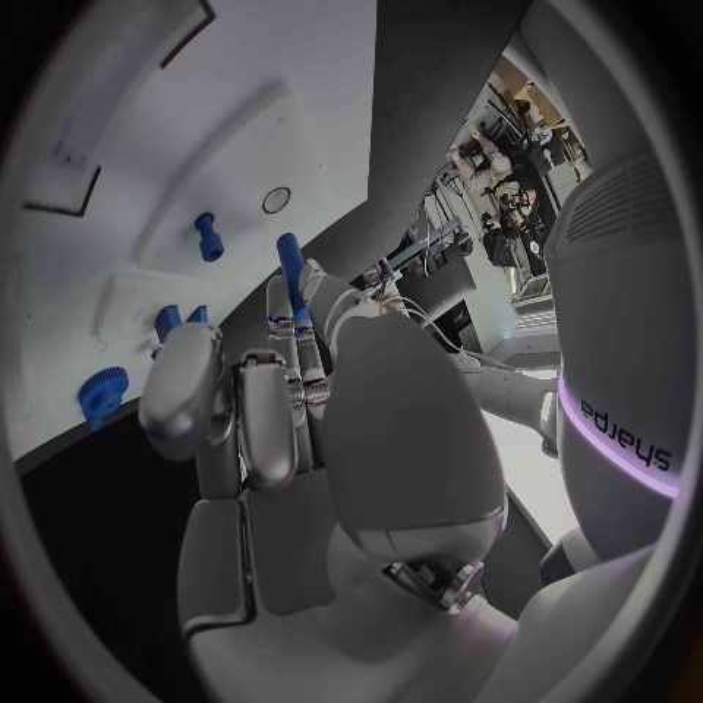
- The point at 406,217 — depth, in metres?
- about 0.370 metres
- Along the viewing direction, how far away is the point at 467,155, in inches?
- about 63.0 inches
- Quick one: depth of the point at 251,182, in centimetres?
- about 9.3 centimetres
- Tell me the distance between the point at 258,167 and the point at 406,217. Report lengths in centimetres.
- about 36.2 centimetres
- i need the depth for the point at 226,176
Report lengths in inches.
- about 3.1 inches
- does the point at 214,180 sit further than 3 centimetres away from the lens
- yep
